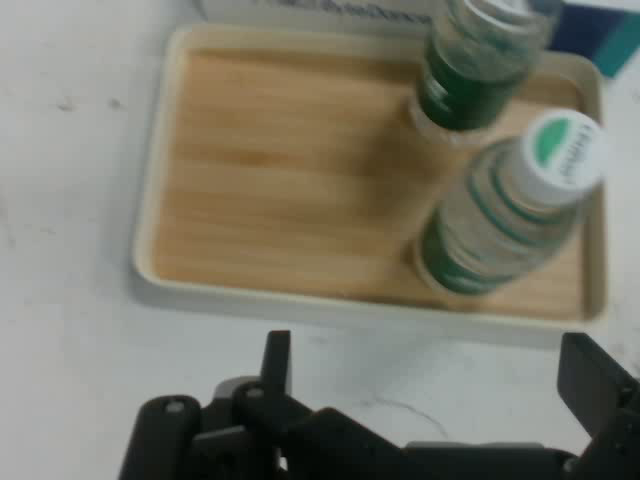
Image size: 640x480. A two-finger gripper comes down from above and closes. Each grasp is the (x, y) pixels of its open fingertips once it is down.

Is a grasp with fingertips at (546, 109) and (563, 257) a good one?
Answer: Yes

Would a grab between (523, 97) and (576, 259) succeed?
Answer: Yes

